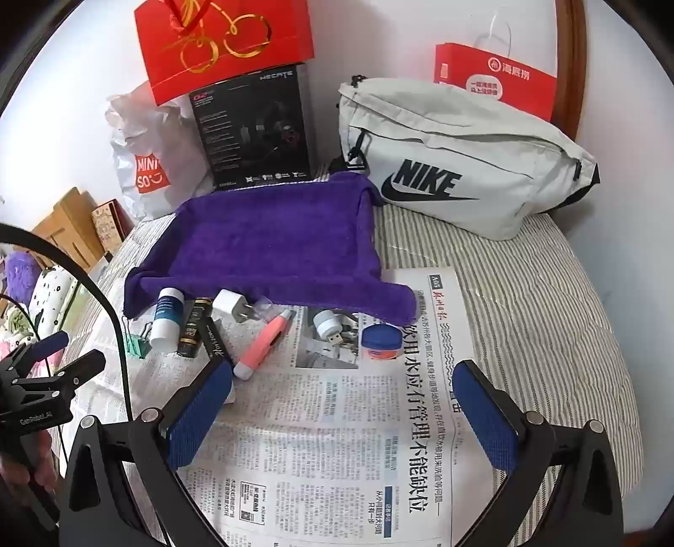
Prompt: What's the camera's distance to the spot at (167, 211)?
A) 16 centimetres
B) 45 centimetres
C) 22 centimetres
D) 32 centimetres
Response: B

Prompt: the depth at the spot at (206, 358)?
A) 25 centimetres
B) 158 centimetres
C) 85 centimetres
D) 46 centimetres
Response: A

Prompt: From the camera's point of view, is the spot at (498, 174) or the spot at (288, 196) farther away?
A) the spot at (498, 174)
B) the spot at (288, 196)
Response: B

Prompt: Estimate, in the real 3D scene, the distance from the spot at (288, 196) to the spot at (480, 482).
A) 45 centimetres
B) 27 centimetres
Response: A

Prompt: I need to know which is nearer the camera, the spot at (217, 322) or the spot at (480, 482).
A) the spot at (480, 482)
B) the spot at (217, 322)
Response: A

Prompt: What's the depth of the spot at (348, 322) in this frame?
A) 13 centimetres
B) 27 centimetres
C) 54 centimetres
D) 7 centimetres
Response: B

